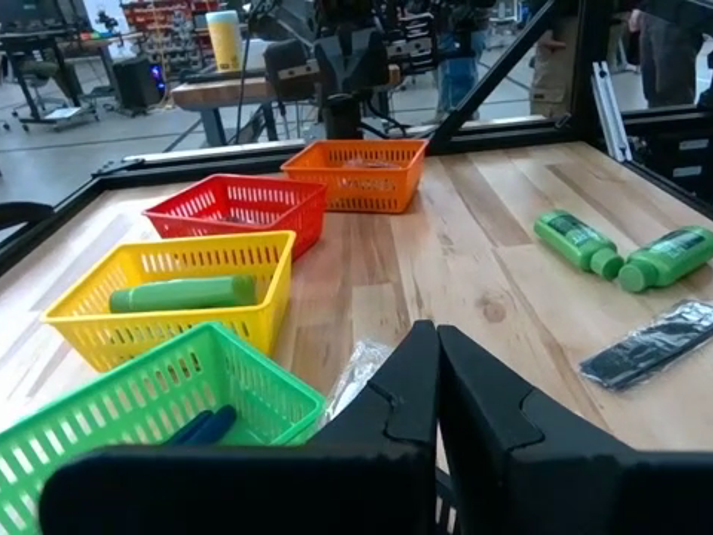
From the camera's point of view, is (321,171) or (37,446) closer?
(37,446)

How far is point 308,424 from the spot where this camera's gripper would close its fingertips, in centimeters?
15.0

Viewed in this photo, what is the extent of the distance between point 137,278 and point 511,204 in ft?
1.494

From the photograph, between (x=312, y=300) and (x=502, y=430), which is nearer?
(x=502, y=430)

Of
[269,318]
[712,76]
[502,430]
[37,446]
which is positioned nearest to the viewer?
[502,430]

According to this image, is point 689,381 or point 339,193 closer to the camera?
point 689,381

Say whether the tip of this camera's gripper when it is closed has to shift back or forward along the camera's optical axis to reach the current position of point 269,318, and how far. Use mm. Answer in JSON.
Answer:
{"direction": "forward", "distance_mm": 279}

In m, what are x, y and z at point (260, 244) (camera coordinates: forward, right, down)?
(0.488, -0.094, -0.023)

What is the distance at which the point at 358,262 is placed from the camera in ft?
1.773

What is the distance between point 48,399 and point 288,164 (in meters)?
0.416

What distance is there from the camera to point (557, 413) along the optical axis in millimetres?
64

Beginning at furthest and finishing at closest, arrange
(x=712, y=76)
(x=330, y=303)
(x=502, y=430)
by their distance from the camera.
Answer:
(x=712, y=76) > (x=330, y=303) > (x=502, y=430)

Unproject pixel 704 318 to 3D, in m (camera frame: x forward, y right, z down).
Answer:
(0.368, 0.283, 0.042)

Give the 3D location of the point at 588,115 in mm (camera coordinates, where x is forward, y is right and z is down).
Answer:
(806, 403, -264)

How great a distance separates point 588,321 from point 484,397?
1.198 feet

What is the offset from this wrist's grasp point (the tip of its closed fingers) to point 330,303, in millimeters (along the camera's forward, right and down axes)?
(365, -43, 15)

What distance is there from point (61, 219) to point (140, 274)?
0.356 m

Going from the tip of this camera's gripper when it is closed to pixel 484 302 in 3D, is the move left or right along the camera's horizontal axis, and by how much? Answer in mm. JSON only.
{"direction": "right", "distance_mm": 101}

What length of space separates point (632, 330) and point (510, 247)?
17.7cm

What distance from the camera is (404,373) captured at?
7.8 centimetres

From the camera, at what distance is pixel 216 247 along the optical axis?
0.499 meters

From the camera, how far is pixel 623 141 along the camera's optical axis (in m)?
0.731

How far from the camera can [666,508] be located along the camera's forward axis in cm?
3.4

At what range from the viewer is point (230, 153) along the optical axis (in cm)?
93.9

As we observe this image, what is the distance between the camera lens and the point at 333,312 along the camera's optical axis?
46.0 centimetres

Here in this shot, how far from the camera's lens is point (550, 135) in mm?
833
